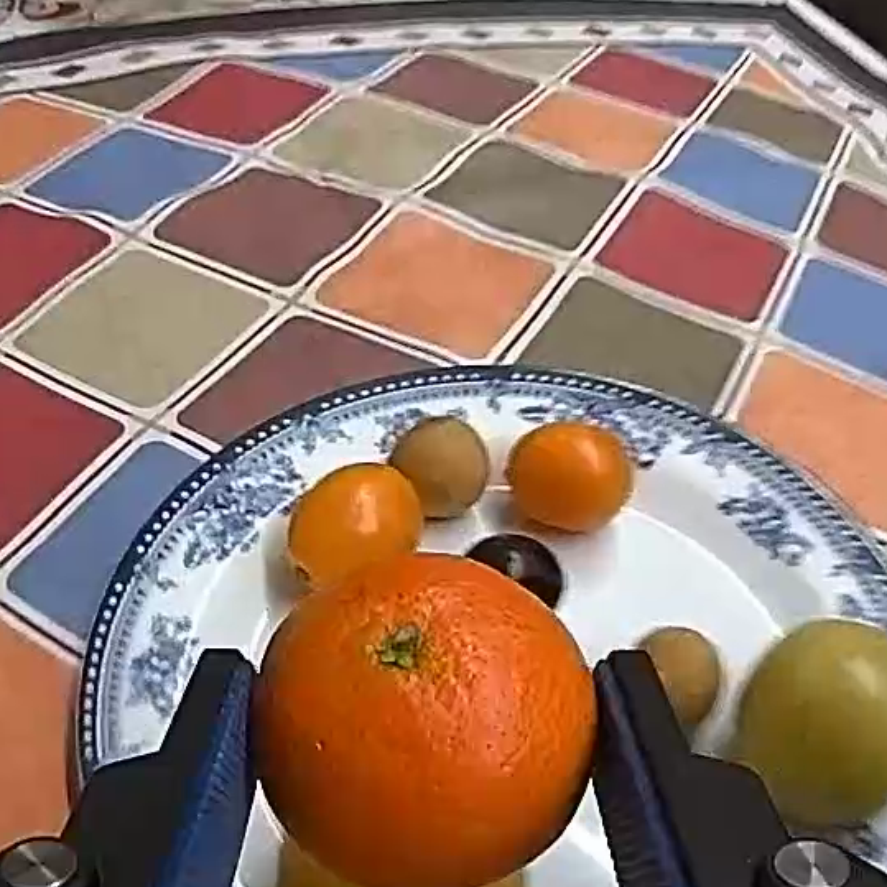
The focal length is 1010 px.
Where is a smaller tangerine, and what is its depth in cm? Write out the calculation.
Position in the image: (356, 517)
Opposite edges: (287, 545), (416, 492)
Size in the image = sqrt((416 - 287)^2 + (545 - 492)^2) = 139 px
Physical size ≈ 3.5 cm
Depth = focal length * physical size / size in the image = 1010 * 3.5 / 139 = 25.4 cm
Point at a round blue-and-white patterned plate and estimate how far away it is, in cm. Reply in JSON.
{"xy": [731, 547], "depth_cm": 27.6}
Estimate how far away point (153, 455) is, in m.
0.295
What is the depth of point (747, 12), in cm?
61.7
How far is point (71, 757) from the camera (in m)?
0.223
